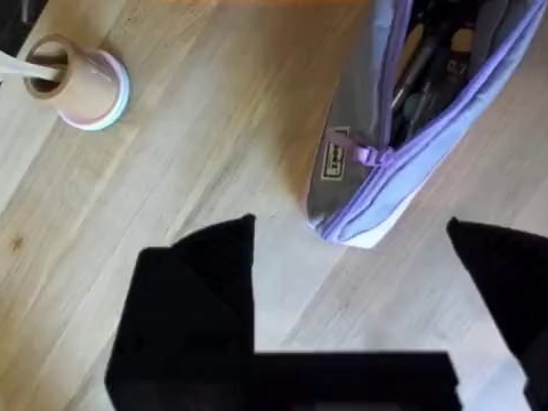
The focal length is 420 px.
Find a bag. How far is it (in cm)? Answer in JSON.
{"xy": [369, 176], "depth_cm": 26.5}
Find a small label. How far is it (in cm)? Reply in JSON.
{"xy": [333, 161], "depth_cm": 30.4}
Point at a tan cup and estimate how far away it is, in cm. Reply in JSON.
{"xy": [82, 96], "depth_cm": 36.9}
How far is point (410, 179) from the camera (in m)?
0.276
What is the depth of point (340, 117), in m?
0.303
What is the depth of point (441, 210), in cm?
33.4
